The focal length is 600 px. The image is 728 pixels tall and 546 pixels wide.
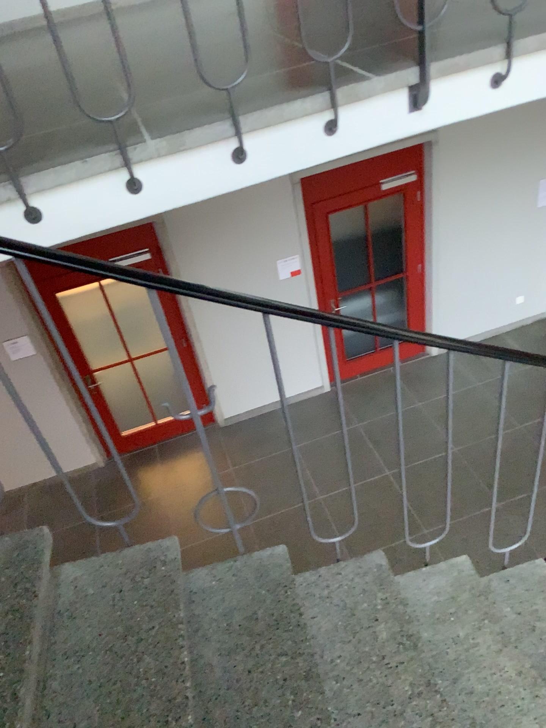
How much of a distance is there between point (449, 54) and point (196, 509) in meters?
1.66

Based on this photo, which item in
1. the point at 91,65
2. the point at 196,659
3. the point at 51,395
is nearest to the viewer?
the point at 51,395

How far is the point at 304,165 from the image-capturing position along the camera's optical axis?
6.12 feet

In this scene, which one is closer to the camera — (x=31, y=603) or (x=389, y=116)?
(x=31, y=603)

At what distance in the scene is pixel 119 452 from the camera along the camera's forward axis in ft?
4.74

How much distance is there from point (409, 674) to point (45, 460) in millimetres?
1074

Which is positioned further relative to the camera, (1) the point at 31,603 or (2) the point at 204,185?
(2) the point at 204,185

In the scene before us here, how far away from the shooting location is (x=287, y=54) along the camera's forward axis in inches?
84.9

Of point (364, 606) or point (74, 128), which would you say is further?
point (74, 128)

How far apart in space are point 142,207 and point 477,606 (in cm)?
160

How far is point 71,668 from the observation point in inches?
53.7

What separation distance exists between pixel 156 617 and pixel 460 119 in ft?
5.61

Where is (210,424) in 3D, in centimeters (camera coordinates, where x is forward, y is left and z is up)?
(146, 15, -16)

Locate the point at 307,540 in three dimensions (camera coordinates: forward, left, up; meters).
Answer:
(1.80, -0.11, -0.55)

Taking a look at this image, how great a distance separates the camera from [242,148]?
5.77 ft

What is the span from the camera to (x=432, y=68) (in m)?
1.84

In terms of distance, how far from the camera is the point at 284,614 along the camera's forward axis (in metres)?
1.56

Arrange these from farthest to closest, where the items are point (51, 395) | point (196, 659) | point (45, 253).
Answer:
point (196, 659)
point (51, 395)
point (45, 253)

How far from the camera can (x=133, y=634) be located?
1.42 meters

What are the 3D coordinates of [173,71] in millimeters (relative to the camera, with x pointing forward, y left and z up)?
(2363, 386, 1122)

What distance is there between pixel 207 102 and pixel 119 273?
3.20ft

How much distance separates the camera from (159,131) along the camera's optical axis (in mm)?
1724

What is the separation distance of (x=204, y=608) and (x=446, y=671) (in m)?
0.70
